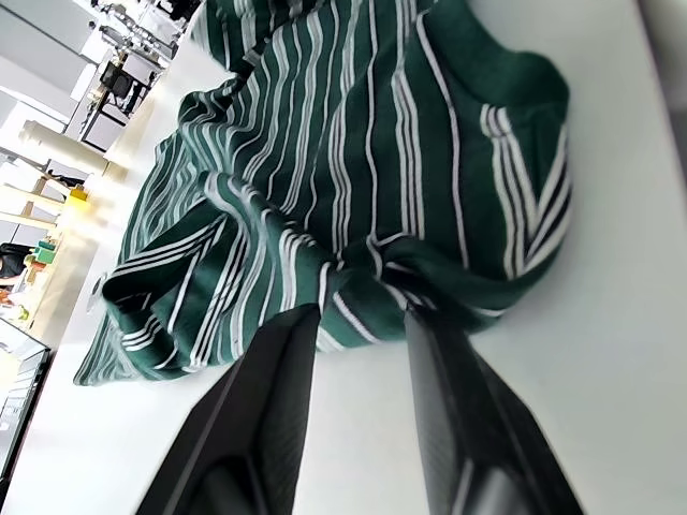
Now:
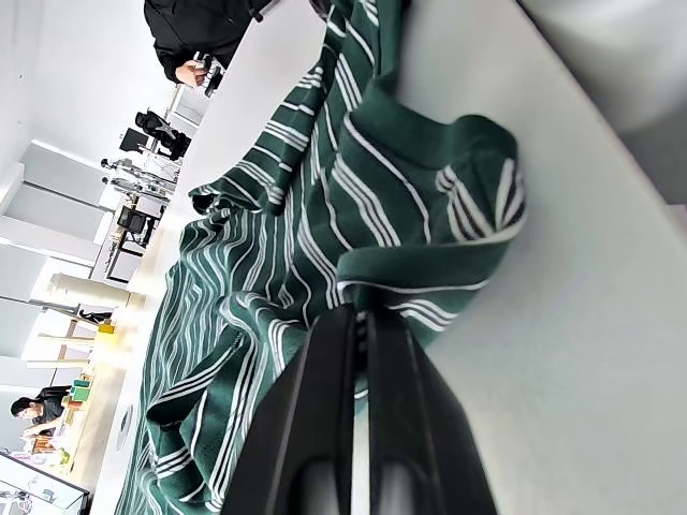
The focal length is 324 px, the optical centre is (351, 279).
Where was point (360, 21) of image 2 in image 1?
out of view
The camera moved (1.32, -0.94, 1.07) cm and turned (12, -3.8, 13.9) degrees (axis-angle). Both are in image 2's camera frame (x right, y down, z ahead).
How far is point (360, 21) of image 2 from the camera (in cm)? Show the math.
In image 1: out of view, so can't triangulate
Depth by eye ≈ 18.2 cm
